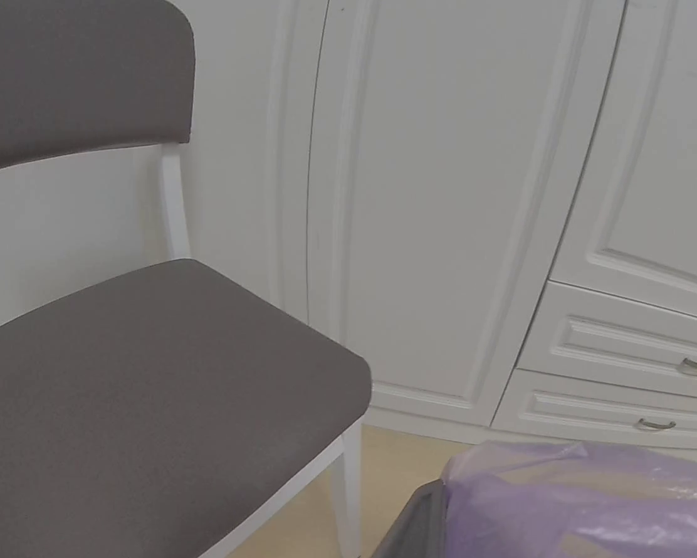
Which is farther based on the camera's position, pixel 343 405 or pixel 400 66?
pixel 400 66

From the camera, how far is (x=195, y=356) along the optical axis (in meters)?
0.270

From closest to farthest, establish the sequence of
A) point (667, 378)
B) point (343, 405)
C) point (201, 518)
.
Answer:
point (201, 518), point (343, 405), point (667, 378)

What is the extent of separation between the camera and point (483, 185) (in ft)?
1.417

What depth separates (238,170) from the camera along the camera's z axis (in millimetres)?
549

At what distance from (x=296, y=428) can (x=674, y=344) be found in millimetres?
653

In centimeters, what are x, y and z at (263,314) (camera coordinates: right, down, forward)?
(-8.7, 3.4, 33.9)

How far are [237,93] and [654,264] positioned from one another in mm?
726

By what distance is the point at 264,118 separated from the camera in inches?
19.69

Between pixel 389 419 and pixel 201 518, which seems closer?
pixel 201 518

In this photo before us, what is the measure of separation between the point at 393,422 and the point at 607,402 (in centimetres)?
47.7

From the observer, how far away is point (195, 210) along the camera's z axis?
610mm

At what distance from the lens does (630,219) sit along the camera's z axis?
1.203 feet

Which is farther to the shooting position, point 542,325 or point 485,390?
point 485,390

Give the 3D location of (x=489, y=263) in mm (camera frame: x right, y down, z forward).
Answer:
(215, -28, 473)

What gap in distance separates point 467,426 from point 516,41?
0.711 metres

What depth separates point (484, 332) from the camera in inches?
20.57

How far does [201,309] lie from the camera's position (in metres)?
0.340

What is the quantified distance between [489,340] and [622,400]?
340 mm

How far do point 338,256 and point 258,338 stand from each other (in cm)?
27.8

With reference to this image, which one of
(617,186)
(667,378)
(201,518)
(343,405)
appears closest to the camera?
(201,518)

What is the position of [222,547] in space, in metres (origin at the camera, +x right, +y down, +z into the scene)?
(-0.099, 0.175, 0.180)

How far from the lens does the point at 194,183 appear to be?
0.588 m
